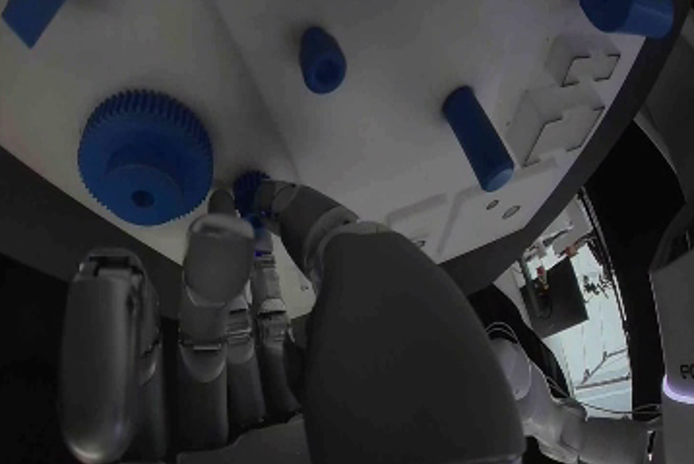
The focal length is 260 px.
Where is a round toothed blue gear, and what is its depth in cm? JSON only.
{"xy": [144, 156], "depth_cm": 8.4}
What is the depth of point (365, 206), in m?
0.18
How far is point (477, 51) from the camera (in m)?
0.08
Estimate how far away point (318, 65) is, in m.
0.06
